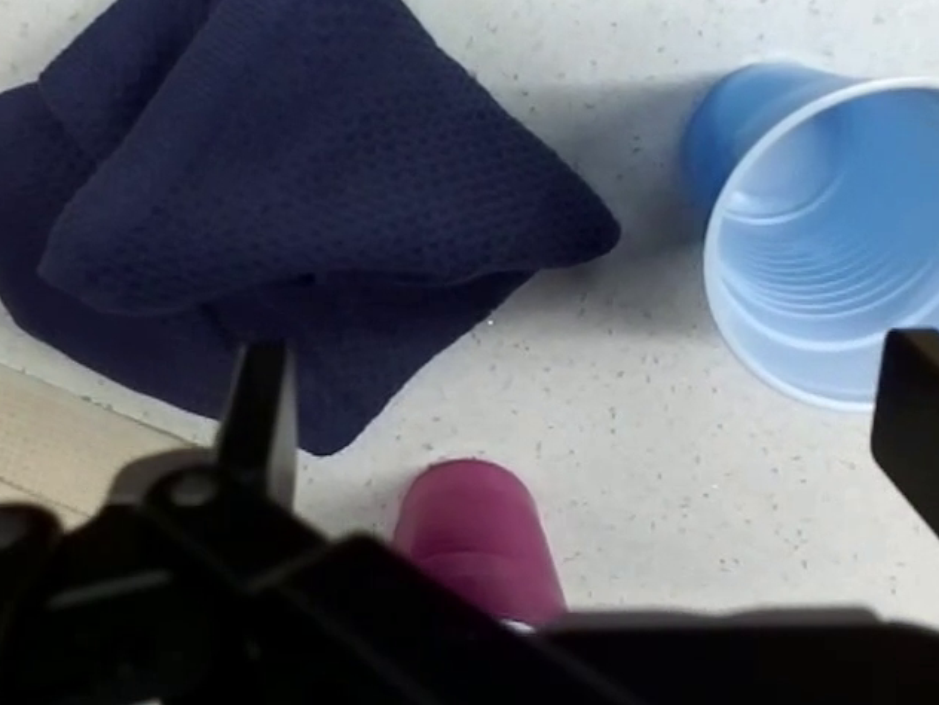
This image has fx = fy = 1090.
What would you say the width of the rumpled navy cloth at x=312, y=164 is in mm? -> Approximately 184 mm.
